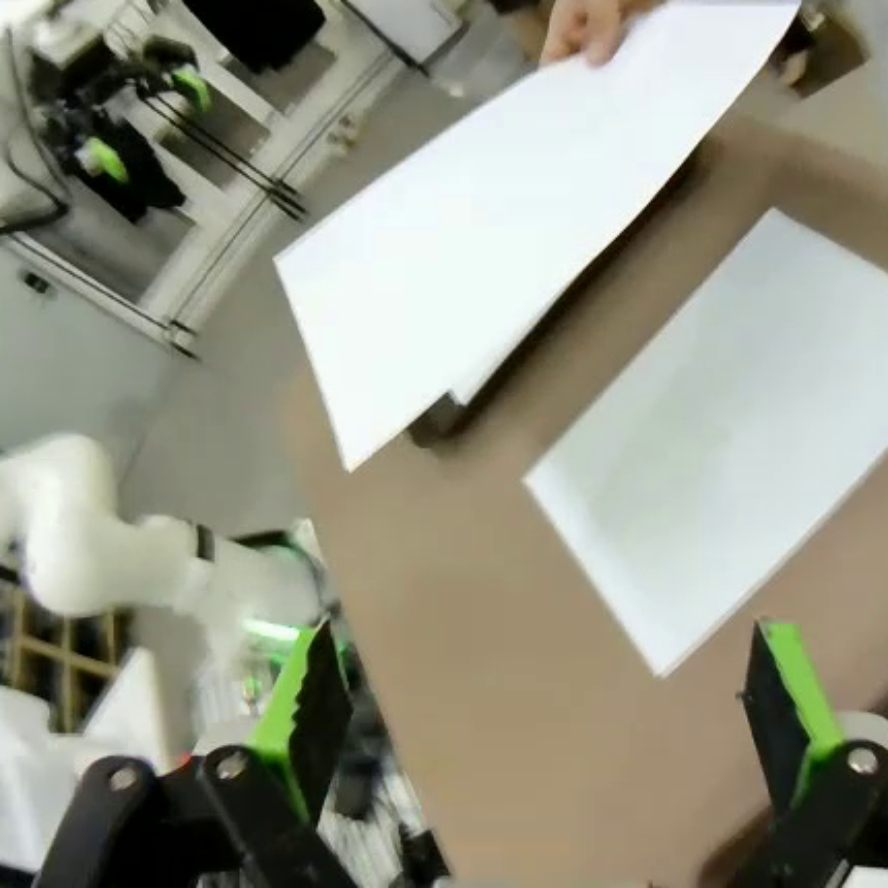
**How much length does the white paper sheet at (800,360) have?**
29.4 cm

